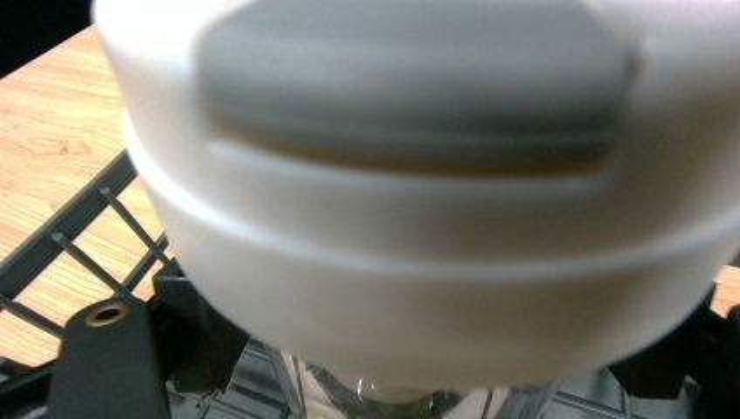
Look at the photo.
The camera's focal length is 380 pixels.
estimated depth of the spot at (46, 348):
7.6in.
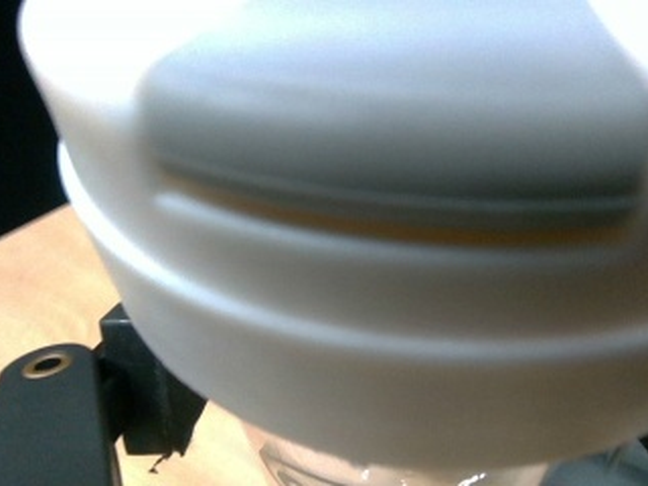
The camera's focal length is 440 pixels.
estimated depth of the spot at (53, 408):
2.4in.
